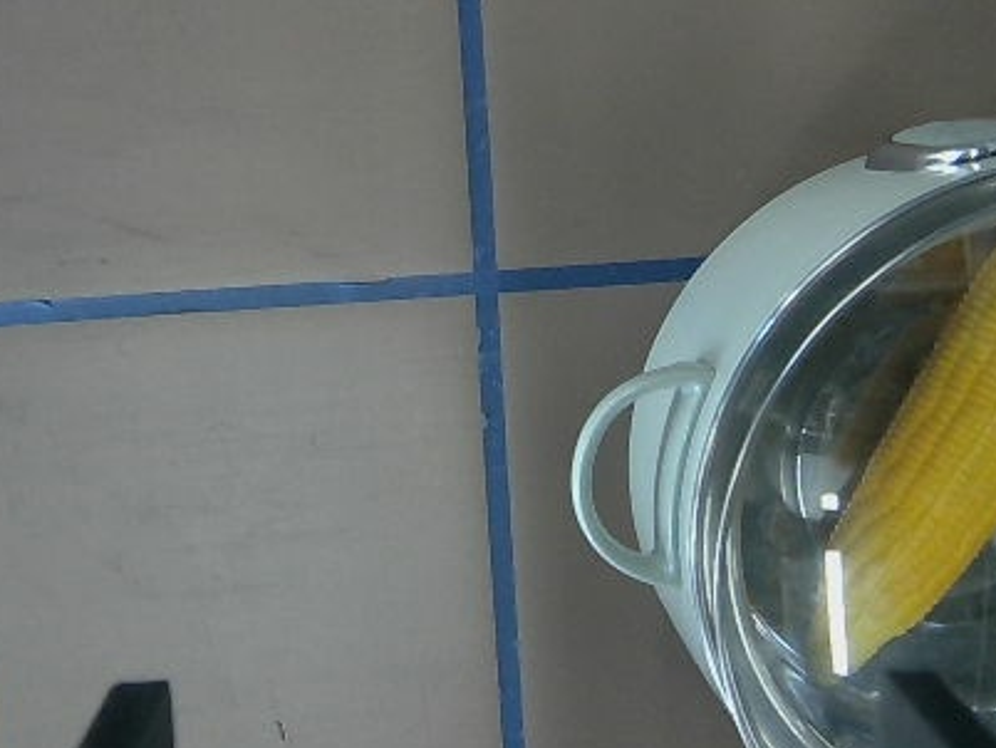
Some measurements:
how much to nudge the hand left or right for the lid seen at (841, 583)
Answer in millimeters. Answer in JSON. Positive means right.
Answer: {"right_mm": 138}
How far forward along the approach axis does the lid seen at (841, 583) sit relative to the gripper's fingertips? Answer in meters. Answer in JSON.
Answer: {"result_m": 0.247}
